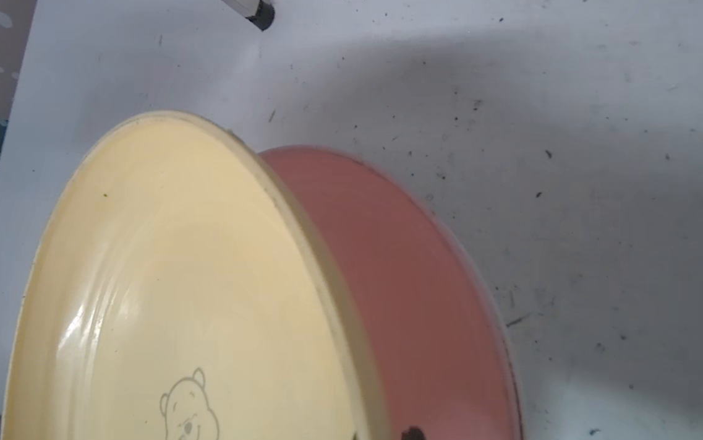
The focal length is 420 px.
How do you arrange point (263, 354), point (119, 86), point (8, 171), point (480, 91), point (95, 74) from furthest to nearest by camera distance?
1. point (8, 171)
2. point (95, 74)
3. point (119, 86)
4. point (480, 91)
5. point (263, 354)

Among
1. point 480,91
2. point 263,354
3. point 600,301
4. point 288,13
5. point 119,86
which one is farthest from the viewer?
point 119,86

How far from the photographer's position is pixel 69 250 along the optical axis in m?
0.183

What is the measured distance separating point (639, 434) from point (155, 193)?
0.643 feet

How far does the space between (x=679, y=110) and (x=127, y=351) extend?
23.4 cm

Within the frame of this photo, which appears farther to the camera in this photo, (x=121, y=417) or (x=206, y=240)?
(x=121, y=417)

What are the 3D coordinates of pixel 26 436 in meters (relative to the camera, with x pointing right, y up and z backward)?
(-0.135, -0.085, -0.190)

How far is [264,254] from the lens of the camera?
0.133 m

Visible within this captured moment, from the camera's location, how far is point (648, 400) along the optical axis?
143mm

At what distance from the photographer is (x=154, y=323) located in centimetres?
16.9

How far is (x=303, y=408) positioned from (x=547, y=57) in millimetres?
165

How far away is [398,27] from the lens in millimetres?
225

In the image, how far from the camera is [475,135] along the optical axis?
0.193 meters

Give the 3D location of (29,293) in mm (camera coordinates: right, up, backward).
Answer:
(-134, -28, -189)

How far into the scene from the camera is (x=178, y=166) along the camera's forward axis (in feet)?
0.491

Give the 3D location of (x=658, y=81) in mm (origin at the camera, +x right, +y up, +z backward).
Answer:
(121, 51, -152)

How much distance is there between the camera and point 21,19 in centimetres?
57.3

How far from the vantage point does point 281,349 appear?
12.8cm

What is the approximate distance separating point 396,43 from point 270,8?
106 millimetres

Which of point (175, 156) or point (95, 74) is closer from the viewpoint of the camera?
point (175, 156)

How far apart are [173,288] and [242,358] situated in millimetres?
44

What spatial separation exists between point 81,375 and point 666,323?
23.6 centimetres

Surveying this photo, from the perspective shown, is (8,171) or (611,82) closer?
(611,82)
